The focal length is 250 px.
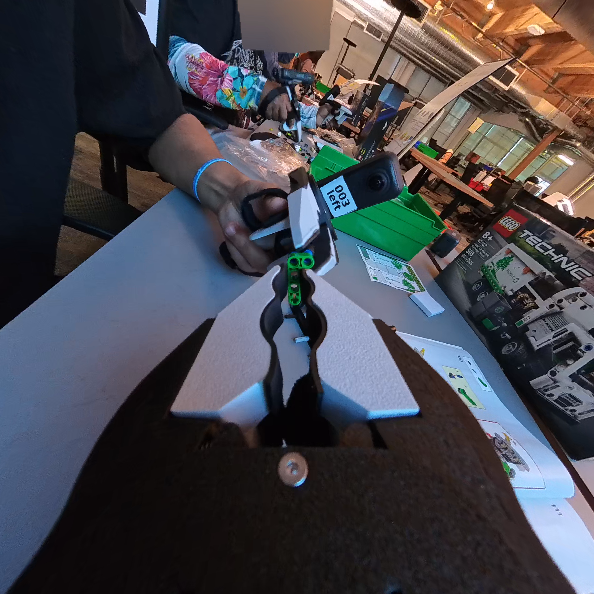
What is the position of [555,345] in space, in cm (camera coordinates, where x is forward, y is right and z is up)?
(35.5, 36.8, -6.9)

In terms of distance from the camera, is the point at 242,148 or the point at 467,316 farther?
the point at 242,148

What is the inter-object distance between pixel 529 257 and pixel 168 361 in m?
0.536

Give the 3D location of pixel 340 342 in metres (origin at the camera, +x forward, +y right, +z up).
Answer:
(0.085, 0.015, -0.016)

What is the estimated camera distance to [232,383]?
0.071 m

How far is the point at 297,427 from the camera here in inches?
8.10

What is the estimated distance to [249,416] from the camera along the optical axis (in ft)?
0.227

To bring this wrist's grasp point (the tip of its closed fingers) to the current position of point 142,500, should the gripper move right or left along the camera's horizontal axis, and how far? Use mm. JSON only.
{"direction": "left", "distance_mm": 27}

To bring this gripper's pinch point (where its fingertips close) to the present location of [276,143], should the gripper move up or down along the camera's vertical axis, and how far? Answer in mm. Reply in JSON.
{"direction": "up", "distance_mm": 425}

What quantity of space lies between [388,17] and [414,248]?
276.55 inches

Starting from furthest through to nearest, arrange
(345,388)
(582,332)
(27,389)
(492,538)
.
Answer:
(582,332) → (27,389) → (345,388) → (492,538)

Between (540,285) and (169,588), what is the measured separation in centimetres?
52.9

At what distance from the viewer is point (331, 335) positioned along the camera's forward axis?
8.8 centimetres

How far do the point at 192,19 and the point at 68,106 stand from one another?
2.453 feet

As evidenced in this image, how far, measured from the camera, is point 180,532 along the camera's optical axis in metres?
0.042

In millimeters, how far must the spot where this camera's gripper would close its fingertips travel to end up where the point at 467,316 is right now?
464

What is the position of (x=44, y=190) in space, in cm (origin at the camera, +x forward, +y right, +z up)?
(23.3, -23.6, 9.9)

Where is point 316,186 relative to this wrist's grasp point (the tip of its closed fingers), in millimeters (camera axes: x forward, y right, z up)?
(89, 20, 92)

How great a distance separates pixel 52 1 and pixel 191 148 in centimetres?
16.5

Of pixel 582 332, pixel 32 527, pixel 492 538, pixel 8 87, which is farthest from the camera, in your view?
pixel 582 332

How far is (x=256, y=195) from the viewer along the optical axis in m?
0.239

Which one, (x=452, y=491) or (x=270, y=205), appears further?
(x=270, y=205)

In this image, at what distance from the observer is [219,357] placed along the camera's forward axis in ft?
0.260

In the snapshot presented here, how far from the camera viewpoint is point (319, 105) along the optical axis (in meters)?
1.221

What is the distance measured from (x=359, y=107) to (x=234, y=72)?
220.1cm

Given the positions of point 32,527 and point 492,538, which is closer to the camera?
point 492,538

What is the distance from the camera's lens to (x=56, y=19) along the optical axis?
0.651 feet
